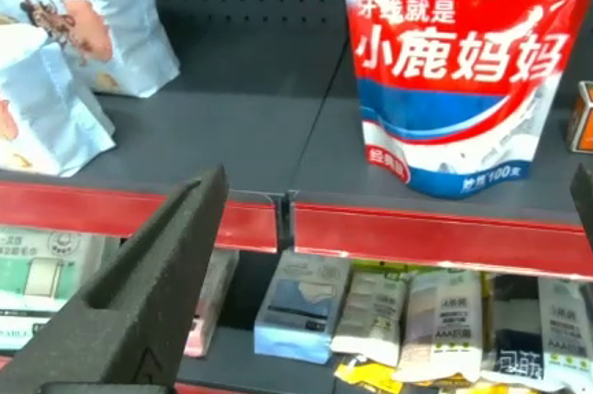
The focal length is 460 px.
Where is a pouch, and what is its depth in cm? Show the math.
Pixel: (459, 64)
Opposite edges: (355, 73), (563, 73)
Apparent span = 563 − 355 = 208 px
Actual span ≈ 13.6 cm
Depth = focal length × actual span / apparent span = 460 × 13.6 / 208 = 30.1 cm
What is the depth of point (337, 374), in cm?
66.6
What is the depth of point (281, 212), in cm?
35.1
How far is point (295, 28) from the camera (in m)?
0.56
